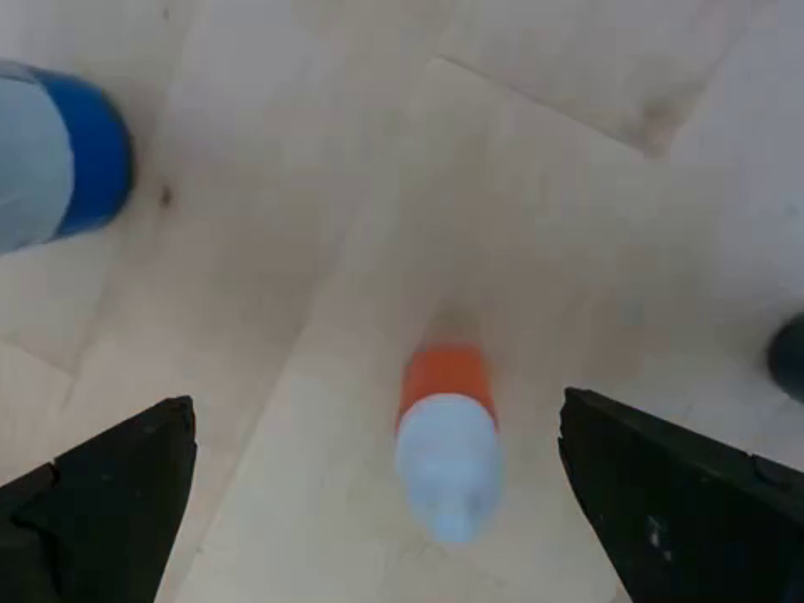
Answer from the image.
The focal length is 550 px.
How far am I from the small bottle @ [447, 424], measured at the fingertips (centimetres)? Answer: 2.3 centimeters
